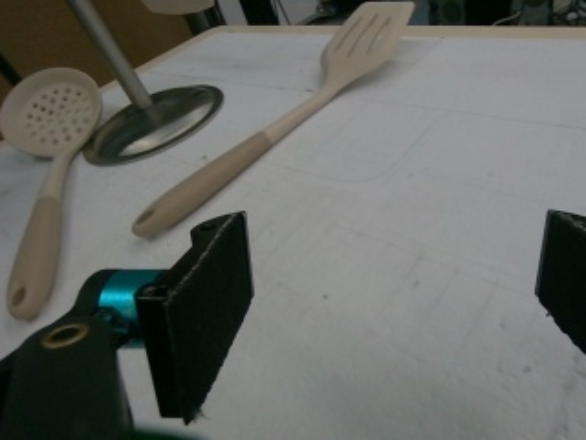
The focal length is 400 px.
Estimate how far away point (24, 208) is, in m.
0.341
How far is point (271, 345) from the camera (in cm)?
18.4
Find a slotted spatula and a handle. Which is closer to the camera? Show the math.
Slotted spatula: pixel (359, 48), depth: about 35.8 cm
Handle: pixel (32, 281), depth: about 23.6 cm
Compare the depths: 23.6 < 35.8
Closer: handle
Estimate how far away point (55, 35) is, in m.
1.552
